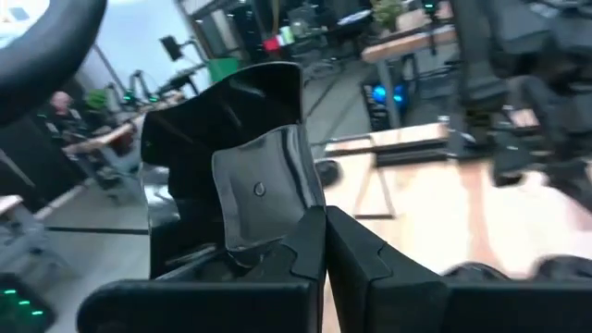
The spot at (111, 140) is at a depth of three hundred centimetres.
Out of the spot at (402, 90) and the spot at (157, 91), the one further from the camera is the spot at (157, 91).
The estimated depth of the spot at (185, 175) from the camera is fourteen centimetres.
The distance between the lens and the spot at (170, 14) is four hundred thirty-nine centimetres.
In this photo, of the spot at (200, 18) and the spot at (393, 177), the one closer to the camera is the spot at (393, 177).
